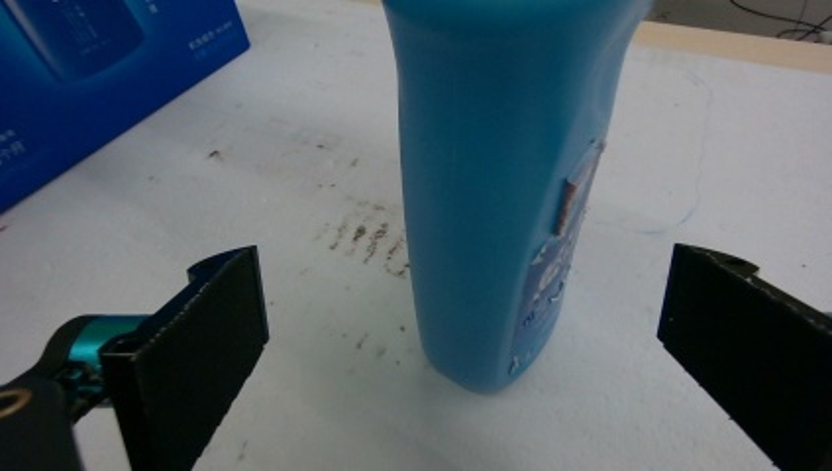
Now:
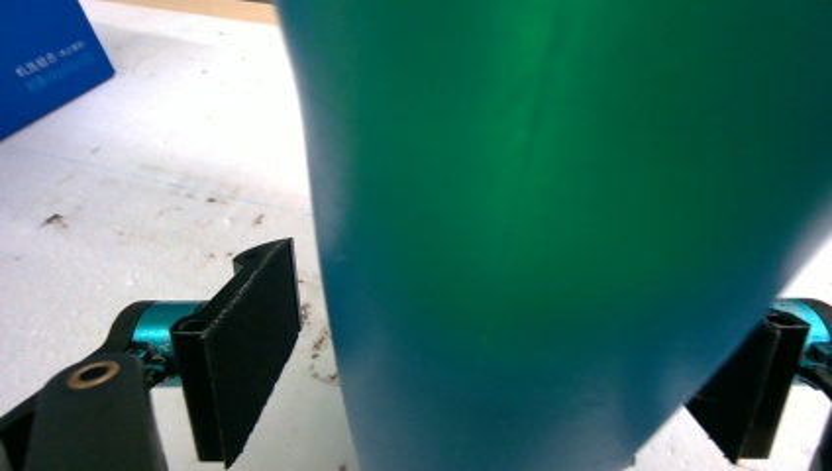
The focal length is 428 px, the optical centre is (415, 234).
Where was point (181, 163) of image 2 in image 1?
[299, 118]
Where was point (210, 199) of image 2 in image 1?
[320, 145]
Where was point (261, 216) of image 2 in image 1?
[356, 160]
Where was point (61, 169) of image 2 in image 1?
[217, 119]
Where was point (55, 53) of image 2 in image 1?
[213, 31]
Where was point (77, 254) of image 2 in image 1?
[230, 178]
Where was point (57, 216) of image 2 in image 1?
[216, 152]
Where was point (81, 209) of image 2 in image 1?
[231, 147]
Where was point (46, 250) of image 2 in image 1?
[210, 174]
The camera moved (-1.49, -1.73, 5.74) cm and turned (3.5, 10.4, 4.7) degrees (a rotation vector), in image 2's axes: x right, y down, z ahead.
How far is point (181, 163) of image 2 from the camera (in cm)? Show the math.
In image 1: (299, 118)
Lens distortion: small
Corrected for the turn = (299, 118) rotated by (-3.5, -10.4, -4.7) degrees = (204, 152)
Shift in x = 204 − 181 = 23 px
Pixels from centre = 204 − 415 = -211 px
Depth = (focal length × move right − pixels from centre × move ahead) ÷ shift = (428 × (-1.49) − (-211) × 5.74) ÷ 23 = (-637.72 − (-1211.14)) ÷ 23 = 573.42 ÷ 23 = 24.9 cm
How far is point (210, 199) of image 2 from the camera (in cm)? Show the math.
In image 1: (320, 145)
Lens distortion: small
Corrected for the turn = (320, 145) rotated by (-3.5, -10.4, -4.7) degrees = (229, 179)
Shift in y = 179 − 199 = -20 px
Pixels from centre = 179 − 234 = -55 px
Depth = (focal length × move down − pixels from centre × move ahead) ÷ shift = (428 × (-1.73) − (-55) × 5.74) ÷ (-20) = (-740.44 − (-315.7)) ÷ (-20) = -424.74 ÷ (-20) = 21.2 cm
